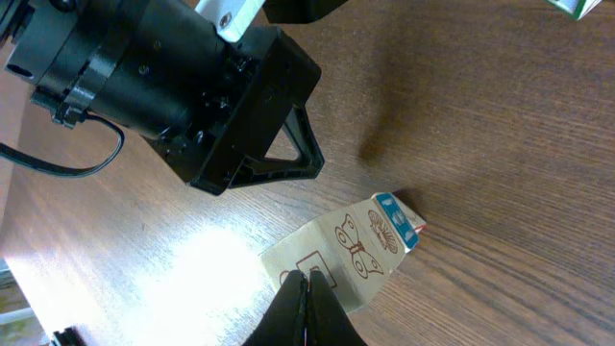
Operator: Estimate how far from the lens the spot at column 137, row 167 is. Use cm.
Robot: 37 centimeters
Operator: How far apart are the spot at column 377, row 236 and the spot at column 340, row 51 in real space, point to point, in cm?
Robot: 16 centimeters
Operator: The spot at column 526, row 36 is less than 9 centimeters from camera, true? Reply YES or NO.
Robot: NO
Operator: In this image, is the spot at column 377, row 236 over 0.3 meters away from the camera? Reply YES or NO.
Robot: NO
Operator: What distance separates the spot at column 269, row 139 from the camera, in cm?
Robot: 12 centimeters
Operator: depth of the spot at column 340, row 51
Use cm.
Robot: 24 centimeters
